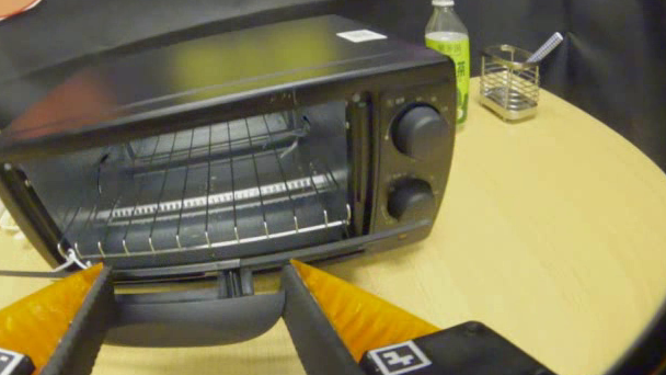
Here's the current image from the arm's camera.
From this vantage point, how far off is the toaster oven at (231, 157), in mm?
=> approximately 403 millimetres
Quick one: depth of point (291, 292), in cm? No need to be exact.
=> approximately 14 centimetres
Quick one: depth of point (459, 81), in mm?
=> approximately 455 millimetres
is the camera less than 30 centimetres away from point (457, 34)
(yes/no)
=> no
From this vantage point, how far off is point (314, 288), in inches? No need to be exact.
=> approximately 5 inches
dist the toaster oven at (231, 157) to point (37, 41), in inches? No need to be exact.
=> approximately 22 inches
